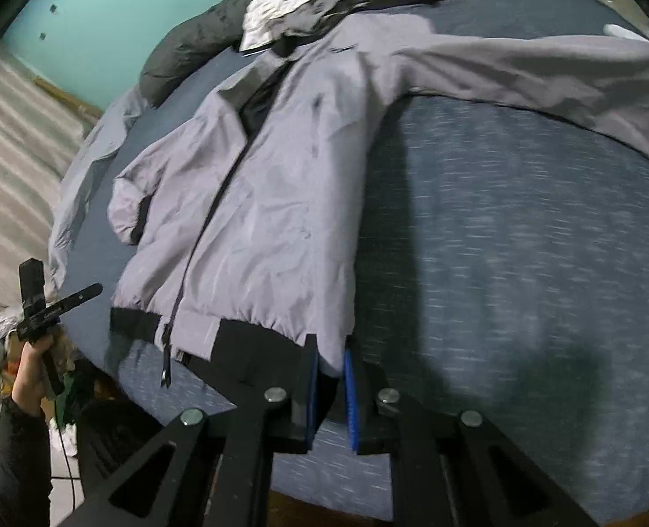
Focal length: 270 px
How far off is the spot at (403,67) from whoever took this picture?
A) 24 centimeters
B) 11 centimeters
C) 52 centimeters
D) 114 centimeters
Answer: A)
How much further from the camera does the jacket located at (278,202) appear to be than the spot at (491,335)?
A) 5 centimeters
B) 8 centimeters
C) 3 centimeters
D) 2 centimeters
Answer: B)
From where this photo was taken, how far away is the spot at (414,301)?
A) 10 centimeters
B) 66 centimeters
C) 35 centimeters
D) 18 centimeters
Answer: D)
